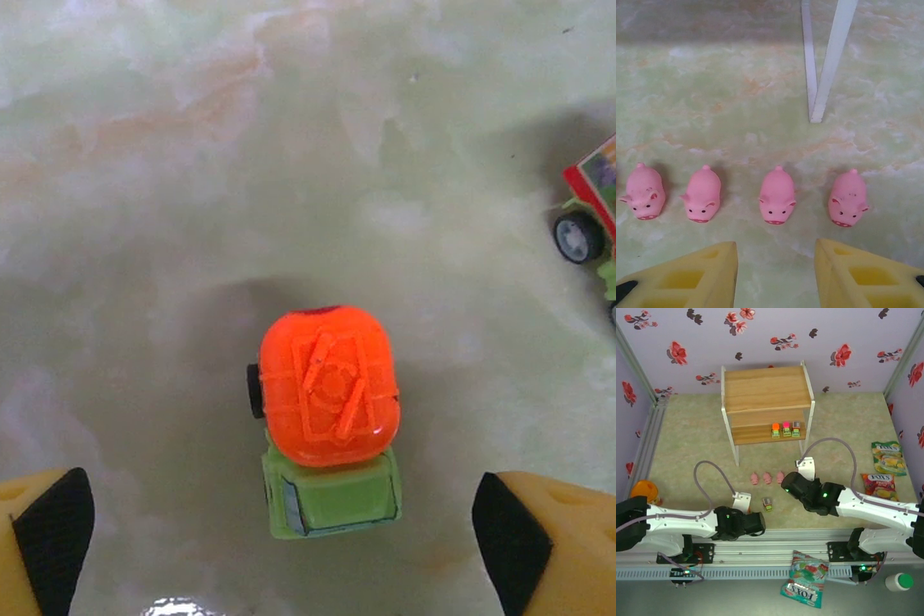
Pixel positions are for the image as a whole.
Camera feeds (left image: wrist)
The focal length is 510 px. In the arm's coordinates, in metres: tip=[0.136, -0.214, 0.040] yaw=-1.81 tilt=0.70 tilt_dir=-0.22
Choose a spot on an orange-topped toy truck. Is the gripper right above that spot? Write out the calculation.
Orange-topped toy truck: pixel (327, 430)
Spot straight below the gripper: (284, 465)
Gap right in the image ≈ 0.008 m
Gap up in the image ≈ 0.007 m
Image right, in the arm's axes = (cos(yaw), sin(yaw)) = (cos(-1.81), sin(-1.81)) = (-0.237, -0.972)
Image up, in the arm's axes = (-sin(yaw), cos(yaw)) = (0.972, -0.237)
Move = gap right × image right + gap up × image up = 0.008 × (-0.237, -0.972) + 0.007 × (0.972, -0.237) = (0.005, -0.009) m
New position = tip + move = (0.136, -0.214) + (0.005, -0.009) = (0.141, -0.223) m
Distance to move = √(0.005² + (-0.009)²) = 0.010 m
Lined up (within 0.02 m)? 0.010 < 0.02, so yes
